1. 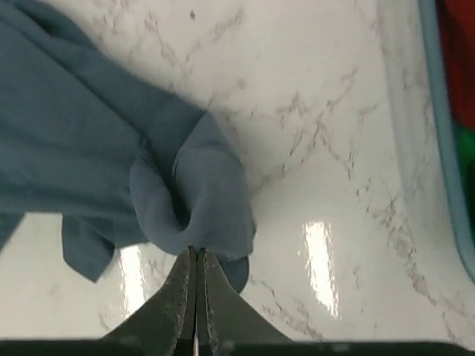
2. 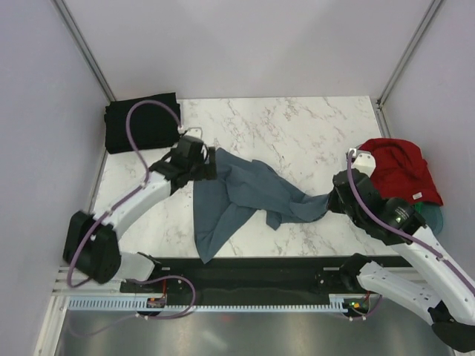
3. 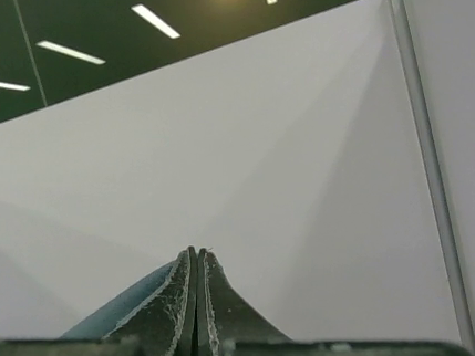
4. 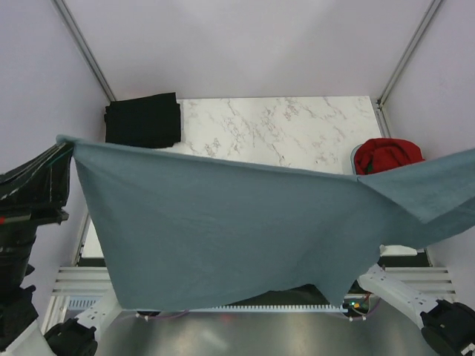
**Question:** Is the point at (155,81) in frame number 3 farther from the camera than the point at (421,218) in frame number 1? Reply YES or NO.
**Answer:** YES

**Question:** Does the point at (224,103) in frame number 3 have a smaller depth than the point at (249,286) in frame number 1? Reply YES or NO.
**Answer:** NO

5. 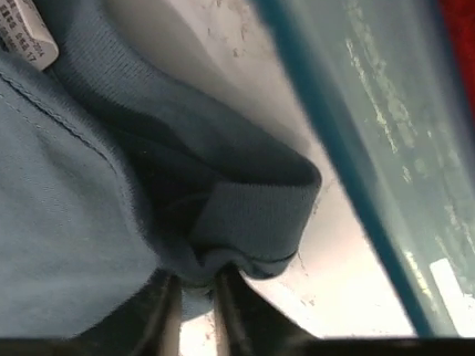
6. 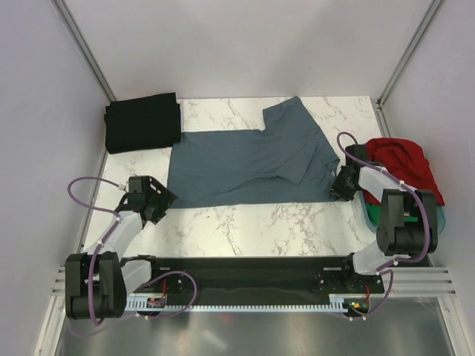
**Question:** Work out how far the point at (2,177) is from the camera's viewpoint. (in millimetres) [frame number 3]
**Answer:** 979

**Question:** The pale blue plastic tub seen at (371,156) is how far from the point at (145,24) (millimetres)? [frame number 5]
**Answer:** 71

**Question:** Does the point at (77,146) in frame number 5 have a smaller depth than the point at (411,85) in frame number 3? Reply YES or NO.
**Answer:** YES

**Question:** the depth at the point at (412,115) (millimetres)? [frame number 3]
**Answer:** 833

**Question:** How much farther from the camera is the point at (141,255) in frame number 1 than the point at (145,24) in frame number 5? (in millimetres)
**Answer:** 265

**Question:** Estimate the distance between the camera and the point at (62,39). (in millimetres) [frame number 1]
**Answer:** 381

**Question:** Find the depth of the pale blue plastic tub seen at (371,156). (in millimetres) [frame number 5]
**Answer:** 123

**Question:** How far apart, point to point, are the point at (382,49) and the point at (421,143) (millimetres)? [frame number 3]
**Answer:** 188

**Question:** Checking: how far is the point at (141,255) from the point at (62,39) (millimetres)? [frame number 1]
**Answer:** 206

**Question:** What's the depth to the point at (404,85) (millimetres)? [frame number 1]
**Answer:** 371

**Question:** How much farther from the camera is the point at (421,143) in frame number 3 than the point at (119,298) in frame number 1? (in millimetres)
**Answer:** 458

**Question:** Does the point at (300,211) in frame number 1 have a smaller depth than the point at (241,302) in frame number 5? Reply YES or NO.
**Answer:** NO

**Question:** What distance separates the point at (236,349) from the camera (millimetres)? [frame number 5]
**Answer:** 67

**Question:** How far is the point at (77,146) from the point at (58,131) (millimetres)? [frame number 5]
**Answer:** 7

